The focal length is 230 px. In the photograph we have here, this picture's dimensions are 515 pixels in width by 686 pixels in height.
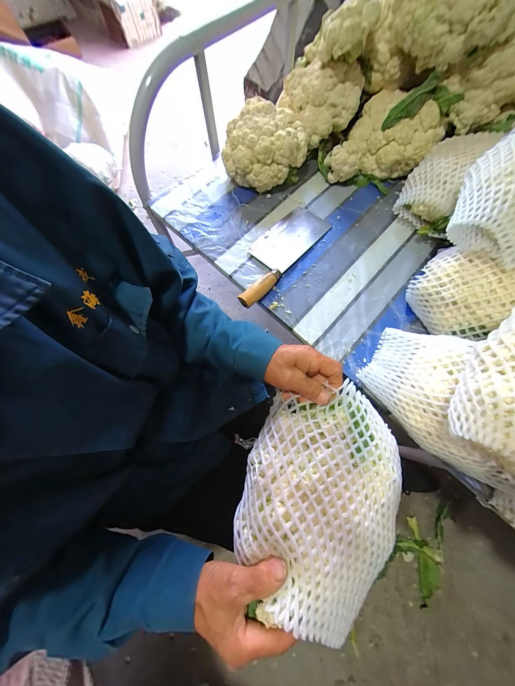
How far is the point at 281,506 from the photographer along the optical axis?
257mm

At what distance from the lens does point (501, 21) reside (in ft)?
1.206

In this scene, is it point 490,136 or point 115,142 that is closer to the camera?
point 490,136

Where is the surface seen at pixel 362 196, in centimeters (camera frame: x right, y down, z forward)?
(24.7, -34.5, 55.3)

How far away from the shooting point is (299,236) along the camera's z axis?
515 mm

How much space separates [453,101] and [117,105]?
1.229m

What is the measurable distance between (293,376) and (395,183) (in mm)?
573

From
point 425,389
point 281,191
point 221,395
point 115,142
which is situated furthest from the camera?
point 115,142

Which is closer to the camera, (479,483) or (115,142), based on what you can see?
(479,483)

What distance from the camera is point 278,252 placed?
0.499 meters

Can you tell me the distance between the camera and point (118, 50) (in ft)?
4.103

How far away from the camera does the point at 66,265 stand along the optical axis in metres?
0.186

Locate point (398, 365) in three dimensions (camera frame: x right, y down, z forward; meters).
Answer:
(0.224, 0.035, 0.373)

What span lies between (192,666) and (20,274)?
3.258ft

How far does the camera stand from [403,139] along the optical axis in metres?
0.486

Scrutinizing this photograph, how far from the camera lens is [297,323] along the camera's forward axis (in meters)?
0.462

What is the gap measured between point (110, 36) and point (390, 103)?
1697 millimetres

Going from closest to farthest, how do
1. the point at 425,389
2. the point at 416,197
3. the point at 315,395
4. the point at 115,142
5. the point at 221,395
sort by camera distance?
1. the point at 315,395
2. the point at 425,389
3. the point at 221,395
4. the point at 416,197
5. the point at 115,142

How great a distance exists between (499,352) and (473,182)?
267 mm

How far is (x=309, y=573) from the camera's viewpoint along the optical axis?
0.238 m

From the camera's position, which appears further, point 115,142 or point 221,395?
point 115,142

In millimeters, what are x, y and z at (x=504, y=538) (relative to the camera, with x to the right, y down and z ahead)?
(722, 571, 688)

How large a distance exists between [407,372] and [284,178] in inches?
18.91
